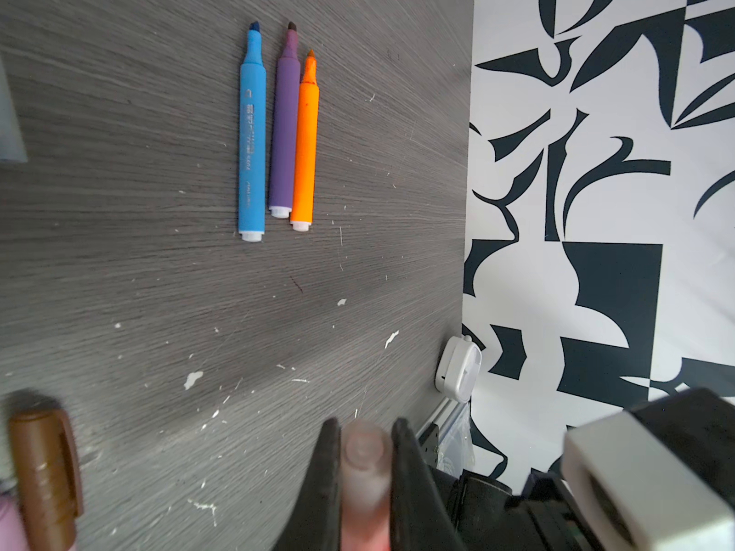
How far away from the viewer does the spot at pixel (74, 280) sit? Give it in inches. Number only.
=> 5.1
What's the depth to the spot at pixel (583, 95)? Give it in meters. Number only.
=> 0.521
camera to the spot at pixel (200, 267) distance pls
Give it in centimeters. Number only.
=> 17.4
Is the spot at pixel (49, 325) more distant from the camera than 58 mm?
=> Yes.
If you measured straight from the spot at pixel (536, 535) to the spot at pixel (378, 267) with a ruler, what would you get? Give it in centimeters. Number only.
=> 23.6
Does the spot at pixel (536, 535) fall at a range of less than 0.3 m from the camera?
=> Yes.
